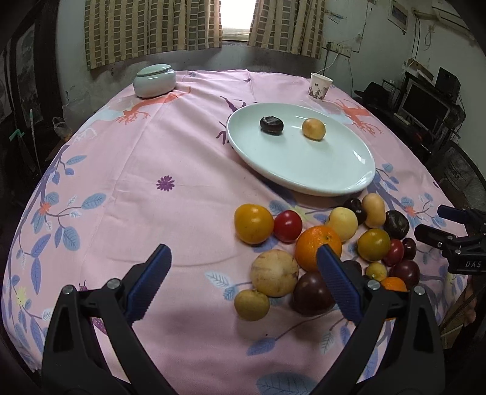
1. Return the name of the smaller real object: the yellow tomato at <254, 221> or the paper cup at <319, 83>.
yellow tomato
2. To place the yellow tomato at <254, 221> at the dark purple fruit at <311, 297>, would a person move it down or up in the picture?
down
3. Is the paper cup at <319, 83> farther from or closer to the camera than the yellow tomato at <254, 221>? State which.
farther
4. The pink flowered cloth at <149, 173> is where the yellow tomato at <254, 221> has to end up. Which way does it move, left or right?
left
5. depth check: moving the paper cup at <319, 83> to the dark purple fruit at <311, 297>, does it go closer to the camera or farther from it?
closer
